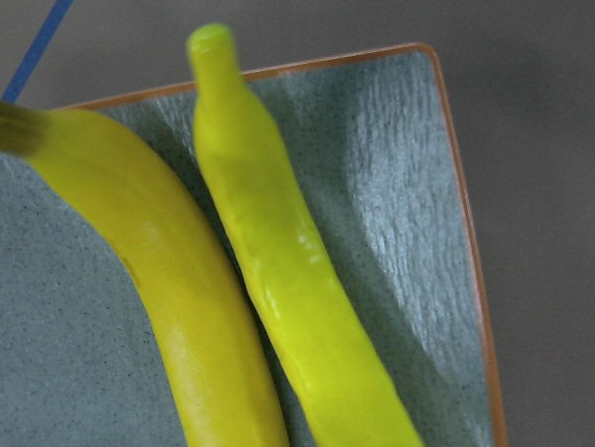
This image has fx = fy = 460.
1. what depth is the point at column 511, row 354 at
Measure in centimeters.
about 22.2 centimeters
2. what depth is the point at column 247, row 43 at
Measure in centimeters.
about 25.4 centimeters
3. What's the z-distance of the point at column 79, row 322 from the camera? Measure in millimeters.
about 204 millimeters
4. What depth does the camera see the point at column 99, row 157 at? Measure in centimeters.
about 16.7 centimeters
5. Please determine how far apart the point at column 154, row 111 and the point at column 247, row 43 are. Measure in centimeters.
about 8.1 centimeters
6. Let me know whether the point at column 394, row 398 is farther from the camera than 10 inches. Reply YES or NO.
NO
